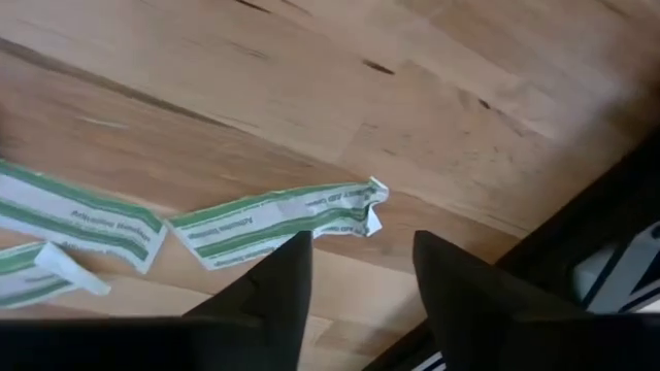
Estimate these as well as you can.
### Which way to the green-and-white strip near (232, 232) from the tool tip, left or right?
Left.

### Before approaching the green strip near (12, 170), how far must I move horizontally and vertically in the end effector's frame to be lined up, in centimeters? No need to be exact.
12 centimeters left, then 2 centimeters up.

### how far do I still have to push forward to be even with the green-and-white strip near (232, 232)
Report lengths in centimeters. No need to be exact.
3 centimeters.

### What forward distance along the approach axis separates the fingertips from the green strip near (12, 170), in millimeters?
12 millimeters.

